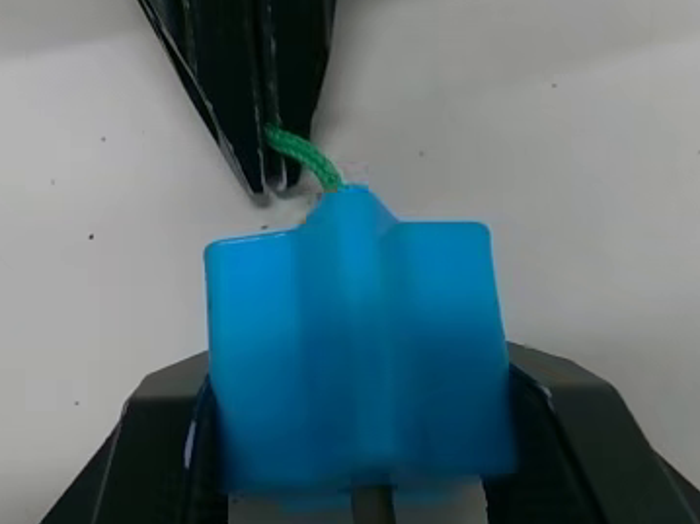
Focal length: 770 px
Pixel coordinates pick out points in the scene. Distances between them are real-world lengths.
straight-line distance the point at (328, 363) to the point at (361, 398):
5mm
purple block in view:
no
